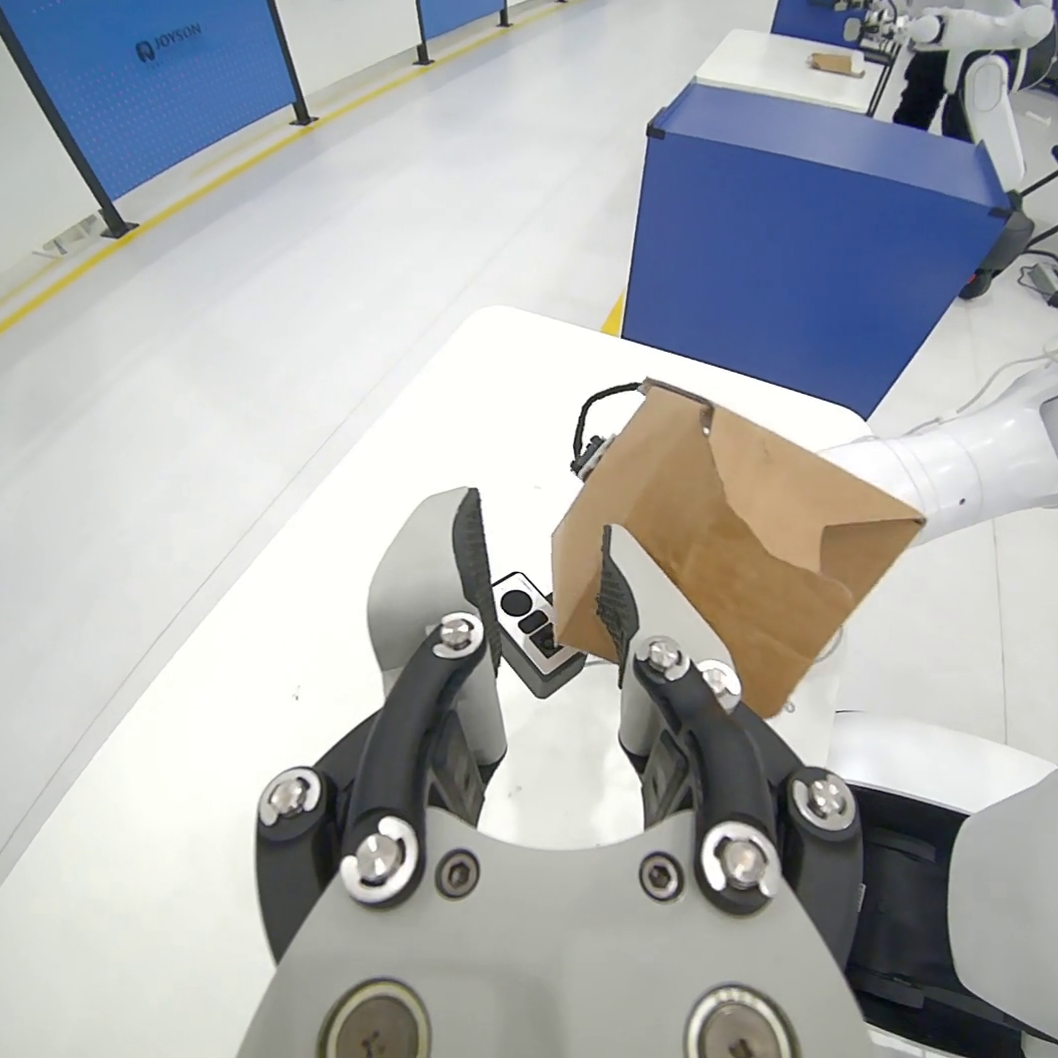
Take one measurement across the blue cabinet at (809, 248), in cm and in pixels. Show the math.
True size ≈ 61.3 cm
Opposite edges: (639, 197), (956, 293)
Size in pixels = √((956 − 639)² + (293 − 197)²) = 331 px
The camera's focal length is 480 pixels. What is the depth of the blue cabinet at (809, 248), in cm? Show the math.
Depth = focal length × true size / size in pixels = 480 × 61.3 / 331 = 88.9 cm
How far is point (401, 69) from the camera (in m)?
3.341
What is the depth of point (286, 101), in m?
2.686
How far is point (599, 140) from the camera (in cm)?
267.8
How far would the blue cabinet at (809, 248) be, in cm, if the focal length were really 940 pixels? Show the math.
Depth = focal length × true size / size in pixels = 940 × 61.3 / 331 = 174.1 cm
